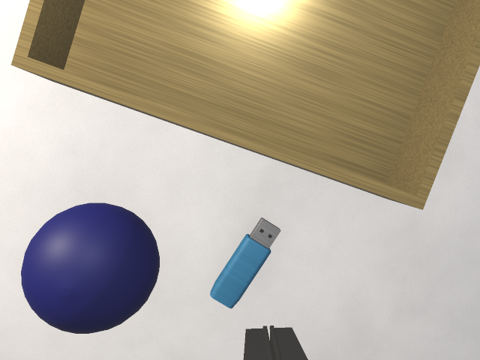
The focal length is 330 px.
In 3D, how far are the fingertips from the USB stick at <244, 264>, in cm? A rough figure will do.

8 centimeters

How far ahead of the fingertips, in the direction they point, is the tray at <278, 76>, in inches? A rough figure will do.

4 inches

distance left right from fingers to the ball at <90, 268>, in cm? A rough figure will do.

6 centimeters left

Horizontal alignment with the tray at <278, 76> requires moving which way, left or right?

right

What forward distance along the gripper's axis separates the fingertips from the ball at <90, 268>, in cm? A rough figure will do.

4 centimeters

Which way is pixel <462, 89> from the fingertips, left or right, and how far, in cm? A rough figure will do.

9 centimeters right

